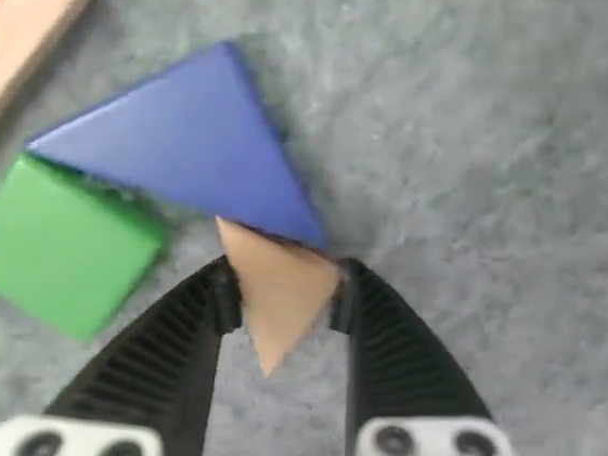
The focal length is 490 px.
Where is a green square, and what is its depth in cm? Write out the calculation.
Position in the image: (62, 244)
Edge pixels: (26, 310), (100, 184)
Apparent size = sqrt((100 - 26)^2 + (310 - 184)^2) = 146 px
Actual size ≈ 3.6 cm
Depth = focal length * actual size / apparent size = 490 * 3.6 / 146 = 12.1 cm
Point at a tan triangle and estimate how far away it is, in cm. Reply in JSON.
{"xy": [279, 303], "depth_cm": 11.6}
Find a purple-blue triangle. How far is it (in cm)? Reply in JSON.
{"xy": [188, 143], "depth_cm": 10.1}
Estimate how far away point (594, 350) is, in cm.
13.6
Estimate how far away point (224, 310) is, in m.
0.11
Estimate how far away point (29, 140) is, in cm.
10.3
